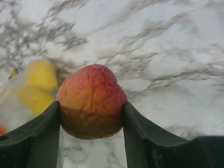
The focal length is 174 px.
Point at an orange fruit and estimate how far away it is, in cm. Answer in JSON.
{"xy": [91, 100], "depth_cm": 12.8}
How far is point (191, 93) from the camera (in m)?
0.31
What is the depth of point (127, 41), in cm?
35.2
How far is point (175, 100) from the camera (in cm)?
32.5
